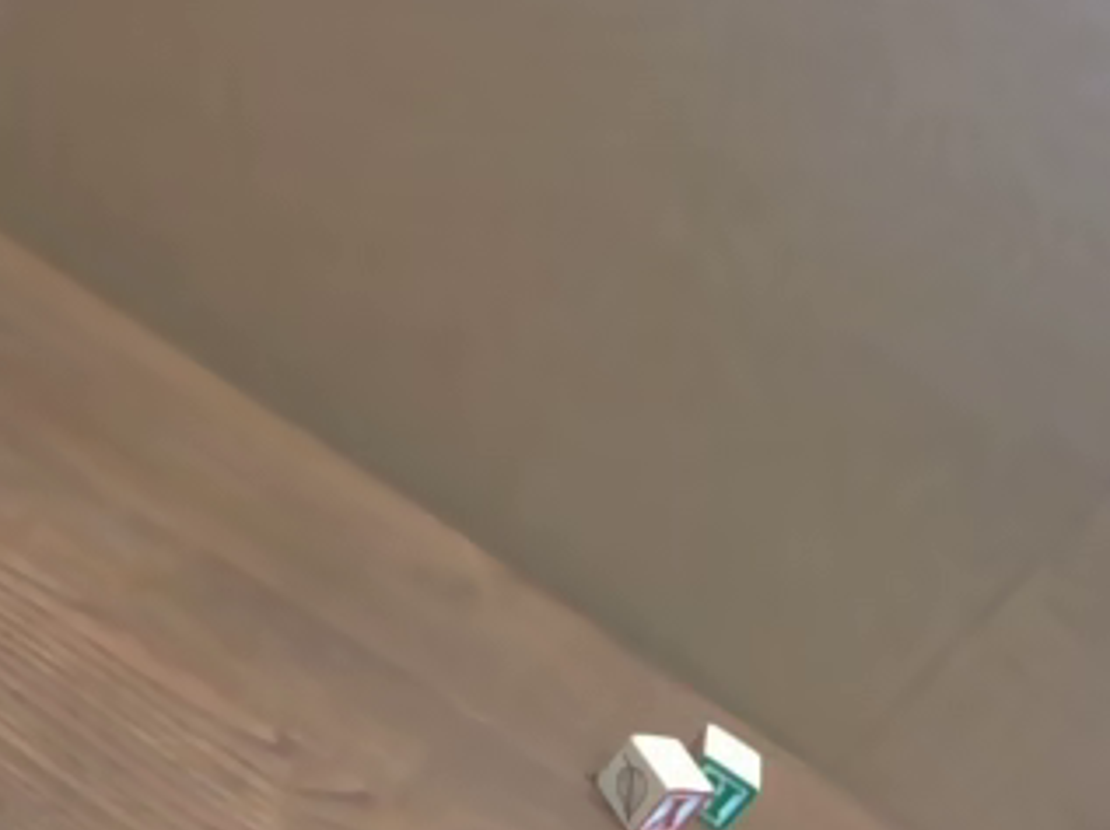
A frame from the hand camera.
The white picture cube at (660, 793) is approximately 0.039 m in width.
